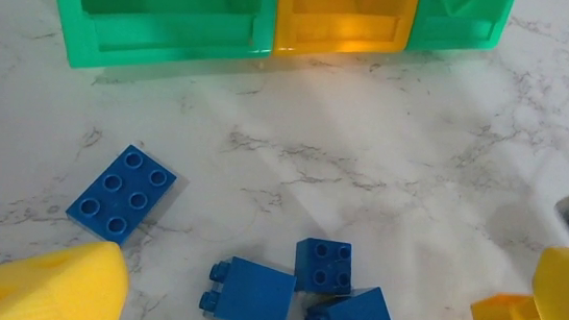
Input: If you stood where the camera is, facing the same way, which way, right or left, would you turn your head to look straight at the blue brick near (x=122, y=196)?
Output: left
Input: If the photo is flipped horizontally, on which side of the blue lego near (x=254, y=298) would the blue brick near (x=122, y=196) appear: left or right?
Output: right
